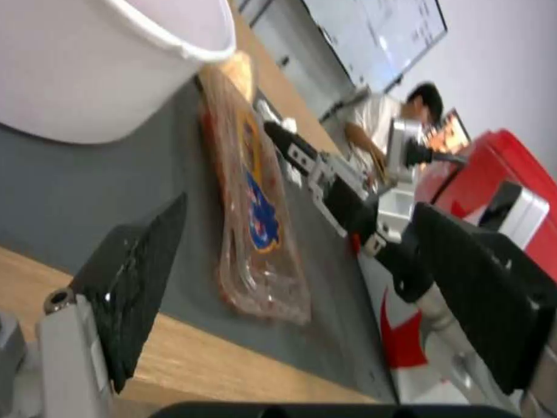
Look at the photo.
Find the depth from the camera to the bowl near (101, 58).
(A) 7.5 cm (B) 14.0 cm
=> (B)
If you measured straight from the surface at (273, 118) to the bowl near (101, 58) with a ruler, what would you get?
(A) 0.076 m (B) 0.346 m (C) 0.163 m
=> (B)
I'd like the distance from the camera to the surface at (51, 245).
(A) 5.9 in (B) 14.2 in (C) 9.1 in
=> (A)
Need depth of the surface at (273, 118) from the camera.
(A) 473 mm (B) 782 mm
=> (A)
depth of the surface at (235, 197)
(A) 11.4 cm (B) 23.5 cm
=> (B)
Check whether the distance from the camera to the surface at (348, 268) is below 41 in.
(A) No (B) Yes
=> (B)
